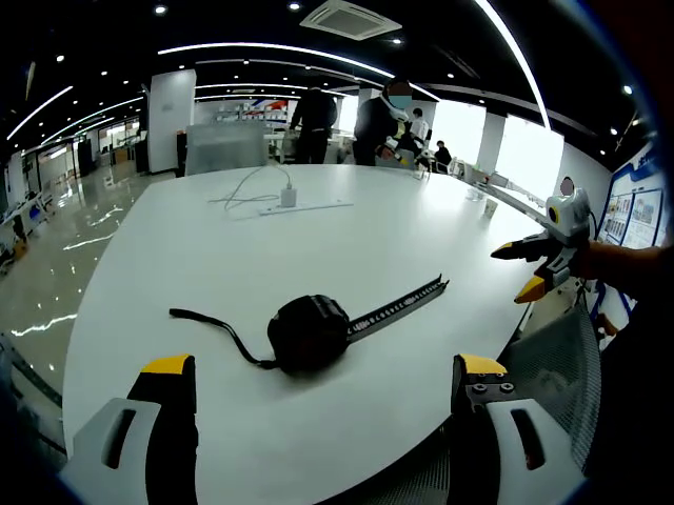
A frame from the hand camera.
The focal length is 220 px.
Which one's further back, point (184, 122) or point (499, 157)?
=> Probably point (499, 157).
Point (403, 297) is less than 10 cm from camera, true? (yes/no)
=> No
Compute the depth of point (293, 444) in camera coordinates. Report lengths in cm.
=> The depth is 16 cm.
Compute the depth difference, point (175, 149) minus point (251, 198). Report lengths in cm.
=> by 243 cm
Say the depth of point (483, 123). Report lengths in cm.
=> Roughly 381 cm from the viewpoint.
